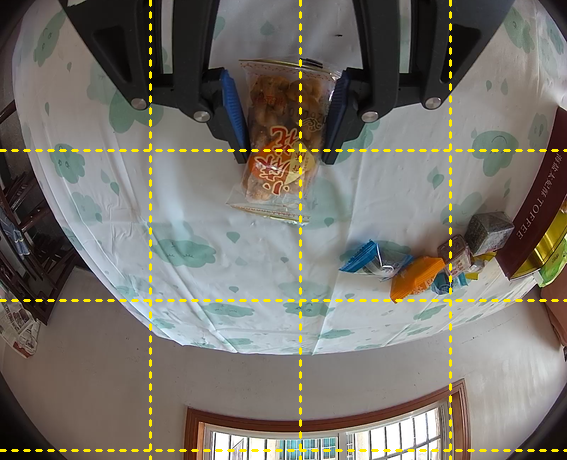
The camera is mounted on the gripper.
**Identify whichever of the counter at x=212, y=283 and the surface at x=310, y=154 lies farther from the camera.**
The counter at x=212, y=283.

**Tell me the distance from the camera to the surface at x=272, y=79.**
88 millimetres.

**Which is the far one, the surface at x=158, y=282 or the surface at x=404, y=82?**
The surface at x=158, y=282.

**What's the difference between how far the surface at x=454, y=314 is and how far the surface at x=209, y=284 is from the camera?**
110 millimetres.

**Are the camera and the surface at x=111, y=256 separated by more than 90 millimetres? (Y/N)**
Y.

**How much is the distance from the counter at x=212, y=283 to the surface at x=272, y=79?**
208 millimetres.

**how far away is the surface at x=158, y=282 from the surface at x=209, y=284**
77 millimetres.

